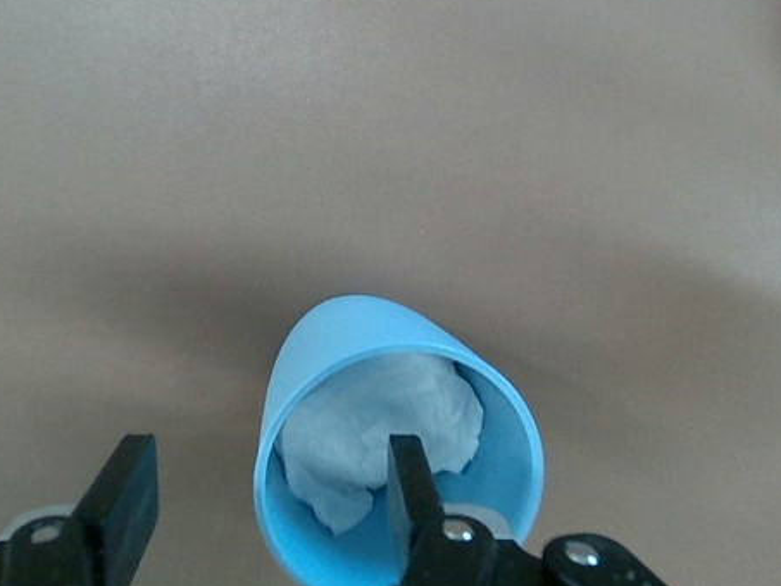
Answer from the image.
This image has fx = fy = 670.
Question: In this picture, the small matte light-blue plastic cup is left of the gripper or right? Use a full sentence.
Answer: To grasp the small matte light-blue plastic cup, the jaws have to slide right.

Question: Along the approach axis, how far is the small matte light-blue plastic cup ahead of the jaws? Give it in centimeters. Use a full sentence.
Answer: The approach-axis offset between the TCP and the small matte light-blue plastic cup is 3.6 cm.

